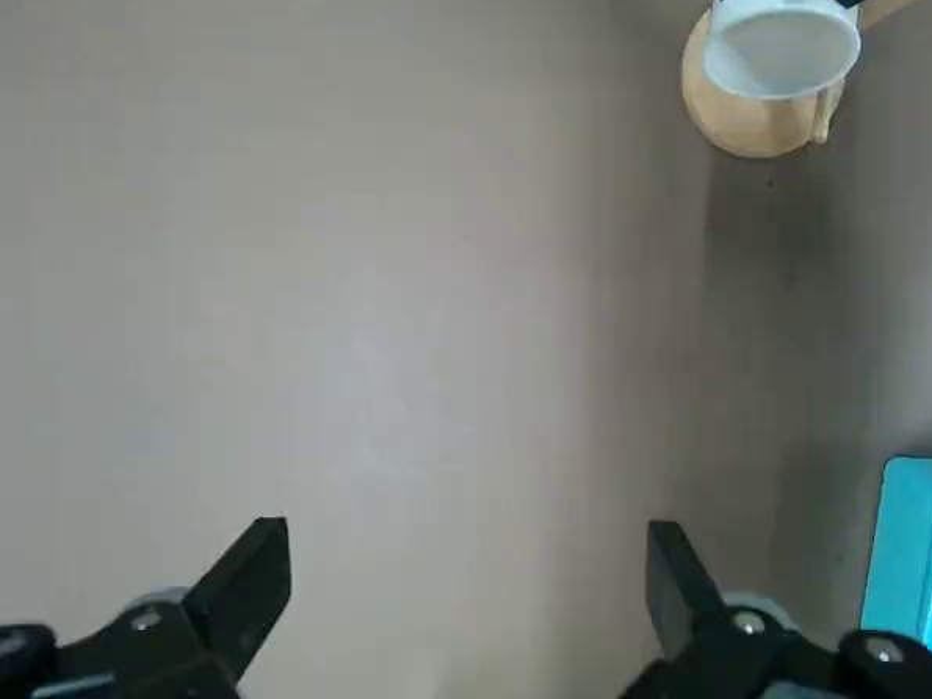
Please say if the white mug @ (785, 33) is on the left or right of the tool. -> Right
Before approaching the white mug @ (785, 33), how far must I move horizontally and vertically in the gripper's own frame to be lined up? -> Right 17.7 centimeters; up 20.5 centimeters
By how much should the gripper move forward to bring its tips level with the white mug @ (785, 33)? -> 24.4 centimeters
